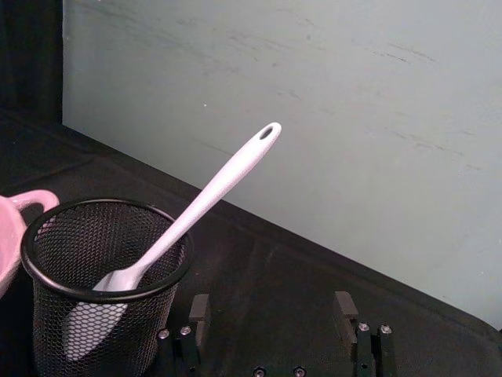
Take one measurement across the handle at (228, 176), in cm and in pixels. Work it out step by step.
Real size ≈ 12.9 cm
Endpoints: (137, 268), (280, 125)
Apparent size = √((280 − 137)² + (268 − 125)²) = 202 px
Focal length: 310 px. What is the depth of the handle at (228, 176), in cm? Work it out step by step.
Depth = focal length × real size / apparent size = 310 × 12.9 / 202 = 19.8 cm
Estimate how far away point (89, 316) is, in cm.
15.2
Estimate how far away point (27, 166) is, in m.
0.382
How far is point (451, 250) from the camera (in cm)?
68.6
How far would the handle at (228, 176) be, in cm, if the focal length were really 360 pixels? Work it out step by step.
Depth = focal length × real size / apparent size = 360 × 12.9 / 202 = 23.0 cm
